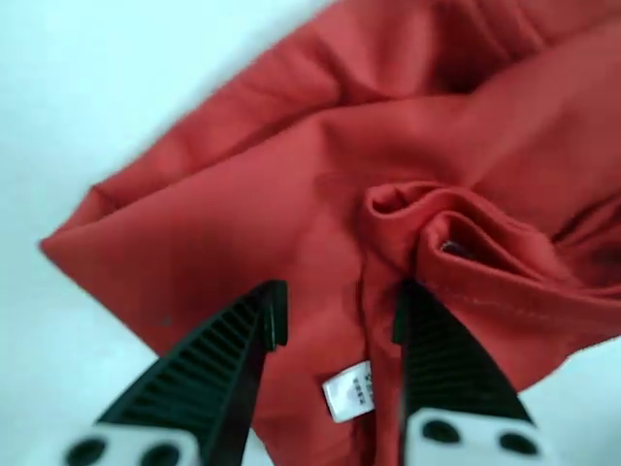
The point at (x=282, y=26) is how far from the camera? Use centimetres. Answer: 12.4 centimetres from the camera.
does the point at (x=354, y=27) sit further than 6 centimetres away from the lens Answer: yes
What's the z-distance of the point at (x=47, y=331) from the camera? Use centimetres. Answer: It's roughly 16.8 centimetres from the lens.
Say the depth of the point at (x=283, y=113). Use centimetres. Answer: It's 12.8 centimetres away.
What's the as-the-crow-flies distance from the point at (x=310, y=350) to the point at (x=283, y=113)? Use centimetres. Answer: I'd say 8.0 centimetres.
